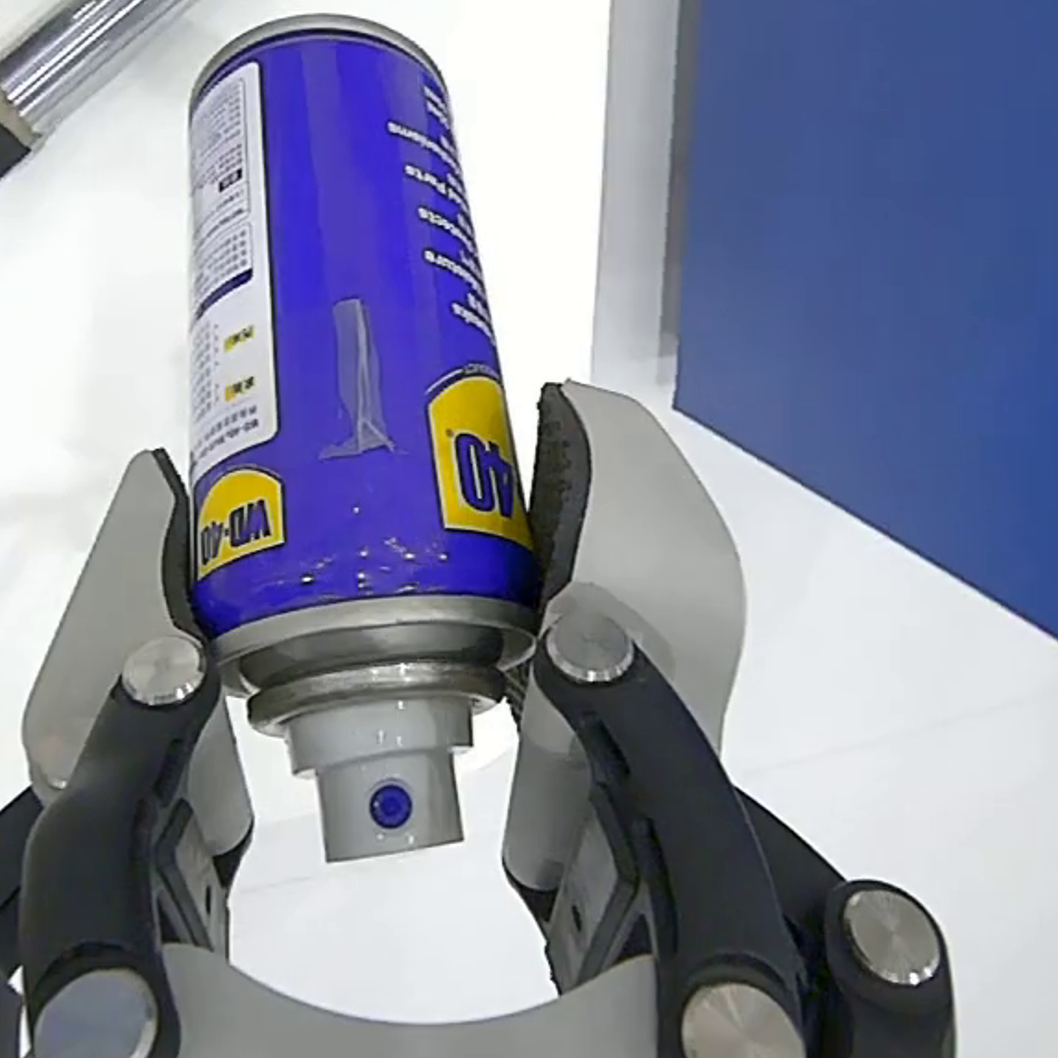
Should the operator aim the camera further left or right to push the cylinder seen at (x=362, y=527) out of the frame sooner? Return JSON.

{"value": "right"}

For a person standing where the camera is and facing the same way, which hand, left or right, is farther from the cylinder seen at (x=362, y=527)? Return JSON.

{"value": "right"}

